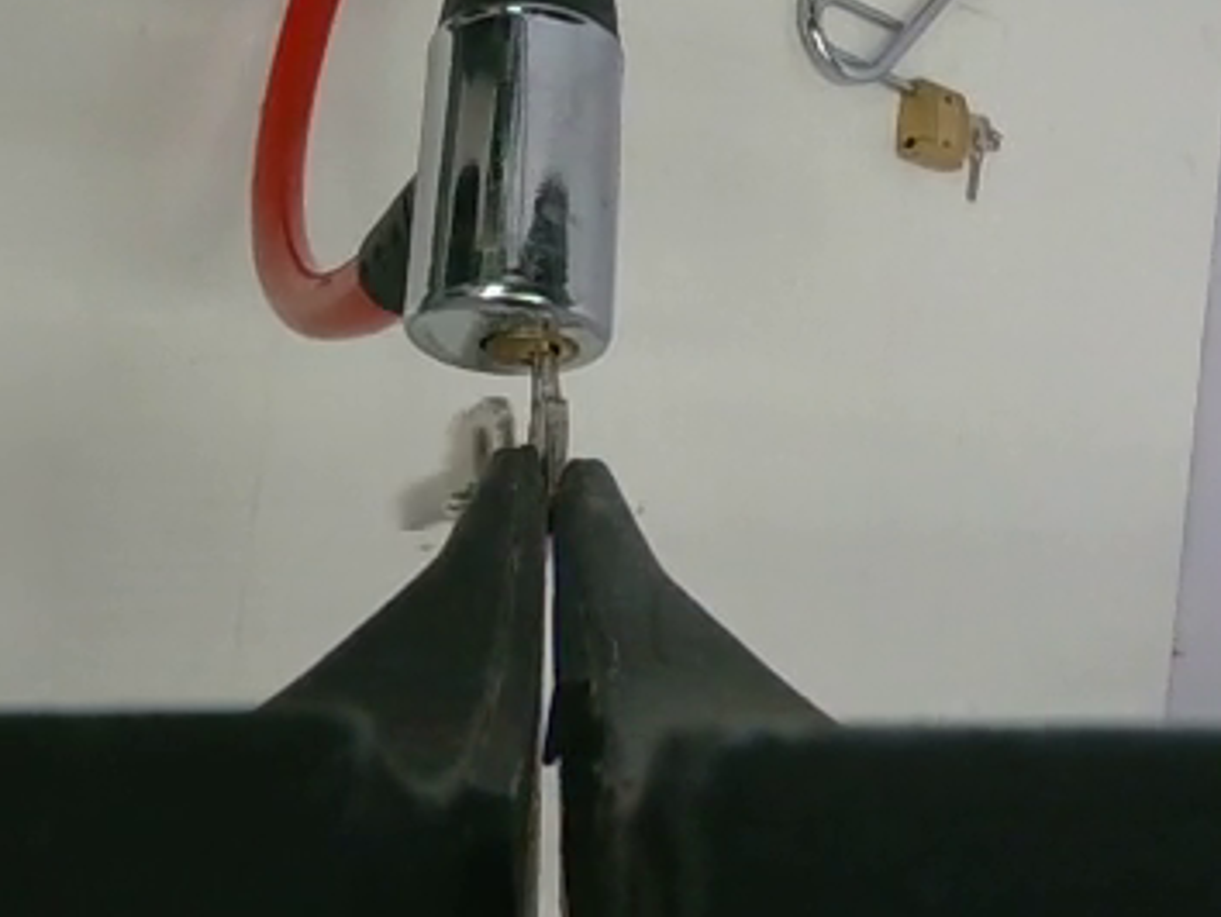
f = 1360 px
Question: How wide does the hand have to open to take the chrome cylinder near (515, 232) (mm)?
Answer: 23 mm.

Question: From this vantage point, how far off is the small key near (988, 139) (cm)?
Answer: 52.8 cm.

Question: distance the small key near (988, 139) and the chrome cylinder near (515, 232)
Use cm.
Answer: 42.1 cm.

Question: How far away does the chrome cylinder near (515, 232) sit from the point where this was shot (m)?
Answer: 0.149 m.

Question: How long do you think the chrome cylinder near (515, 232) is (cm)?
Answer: 4.3 cm.

